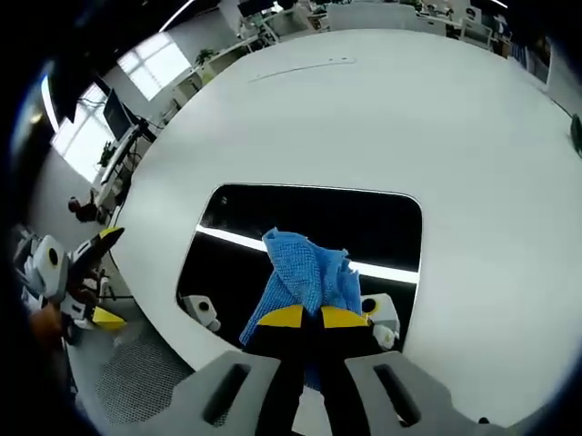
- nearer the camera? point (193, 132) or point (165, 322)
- Point (165, 322) is closer.
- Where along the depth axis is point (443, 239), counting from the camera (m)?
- Looks like 0.123 m.
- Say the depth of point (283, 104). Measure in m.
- About 0.282 m.
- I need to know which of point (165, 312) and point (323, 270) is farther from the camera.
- Point (165, 312), by depth.
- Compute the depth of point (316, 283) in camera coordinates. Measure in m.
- 0.105 m or so.
